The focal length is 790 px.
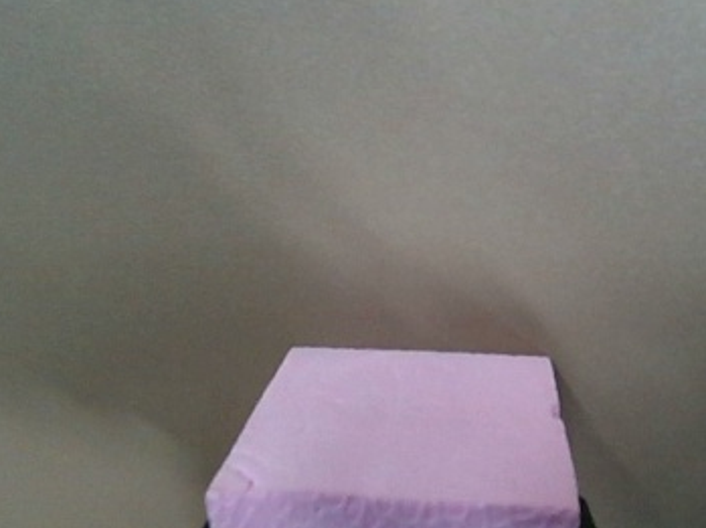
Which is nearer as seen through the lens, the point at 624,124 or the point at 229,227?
the point at 624,124

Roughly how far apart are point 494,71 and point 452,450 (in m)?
0.08

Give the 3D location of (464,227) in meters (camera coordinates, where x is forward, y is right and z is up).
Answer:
(0.168, 0.024, 0.008)

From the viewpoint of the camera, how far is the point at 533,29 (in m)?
0.15

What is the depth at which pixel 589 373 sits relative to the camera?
6.81 inches

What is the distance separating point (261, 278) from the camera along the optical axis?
0.18 meters

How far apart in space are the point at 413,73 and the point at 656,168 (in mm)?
54

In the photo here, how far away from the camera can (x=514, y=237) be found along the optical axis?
0.548 ft

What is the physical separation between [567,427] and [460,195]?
6.0 cm

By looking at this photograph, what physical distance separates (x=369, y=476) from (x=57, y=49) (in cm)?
11.1

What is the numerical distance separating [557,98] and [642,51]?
19 millimetres

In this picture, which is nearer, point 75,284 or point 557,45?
point 557,45

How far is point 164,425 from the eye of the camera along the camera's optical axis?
0.19m

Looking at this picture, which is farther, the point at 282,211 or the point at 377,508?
the point at 282,211

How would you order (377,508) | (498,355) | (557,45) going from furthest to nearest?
(498,355)
(557,45)
(377,508)

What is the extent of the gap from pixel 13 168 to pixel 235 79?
0.179 feet

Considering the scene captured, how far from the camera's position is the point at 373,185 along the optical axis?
0.554ft

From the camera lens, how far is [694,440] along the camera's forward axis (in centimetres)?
17.3

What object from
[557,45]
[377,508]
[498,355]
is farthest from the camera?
[498,355]

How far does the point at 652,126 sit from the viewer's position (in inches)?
6.12

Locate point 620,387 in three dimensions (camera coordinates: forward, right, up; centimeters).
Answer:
(17.3, 6.1, -2.8)

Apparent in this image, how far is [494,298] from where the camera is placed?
0.17m

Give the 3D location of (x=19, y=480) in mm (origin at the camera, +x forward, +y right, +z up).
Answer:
(206, -82, -54)
